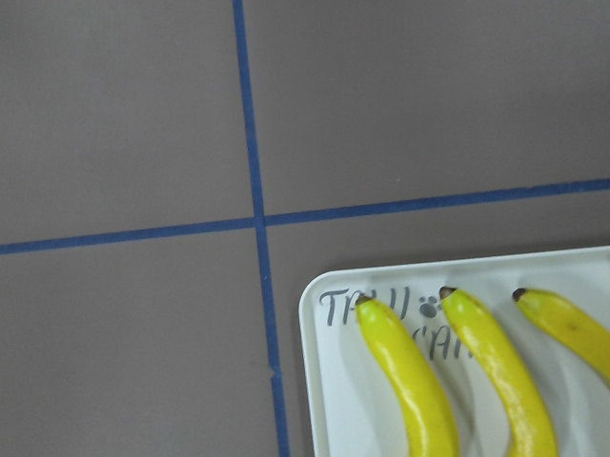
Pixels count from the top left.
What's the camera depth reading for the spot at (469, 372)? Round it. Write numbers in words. Thirty-seven centimetres
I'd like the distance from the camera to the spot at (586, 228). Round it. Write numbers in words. Thirty-seven centimetres
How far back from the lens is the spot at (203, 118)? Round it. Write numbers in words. Forty-two centimetres
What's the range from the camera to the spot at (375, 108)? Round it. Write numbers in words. Forty-one centimetres
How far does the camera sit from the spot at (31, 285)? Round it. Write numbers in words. Forty-two centimetres
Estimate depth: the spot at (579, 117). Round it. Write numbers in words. Thirty-nine centimetres
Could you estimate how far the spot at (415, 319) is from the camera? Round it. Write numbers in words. Thirty-eight centimetres
